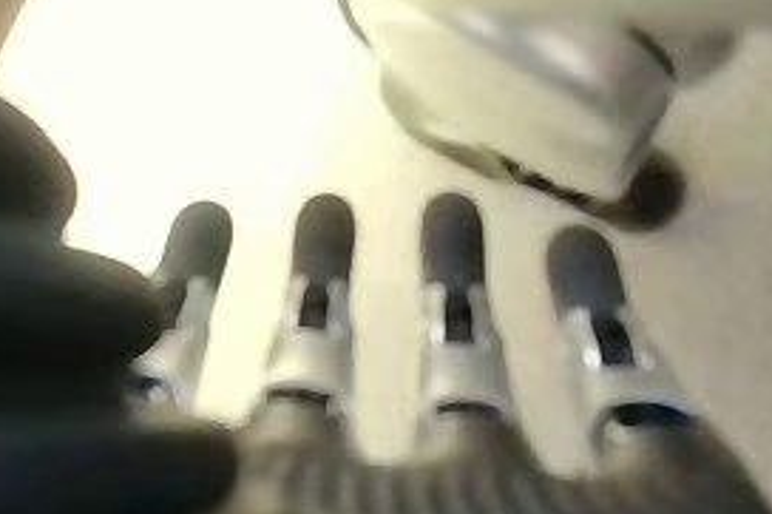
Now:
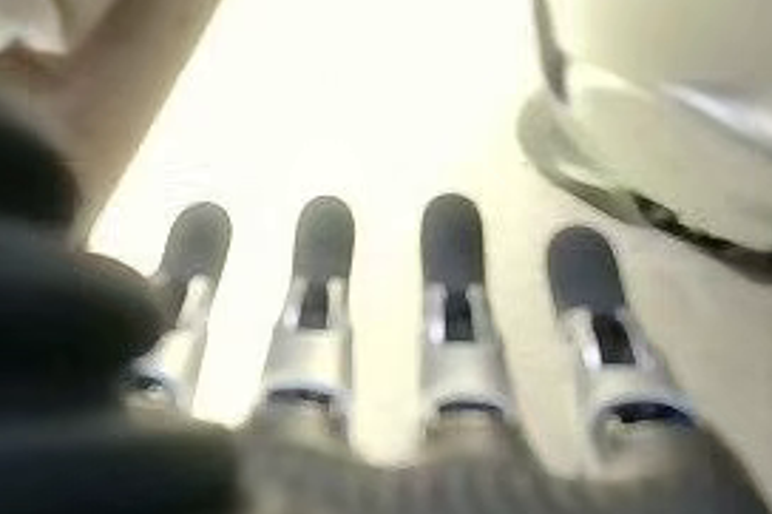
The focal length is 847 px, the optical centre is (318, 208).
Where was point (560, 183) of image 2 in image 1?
[433, 146]
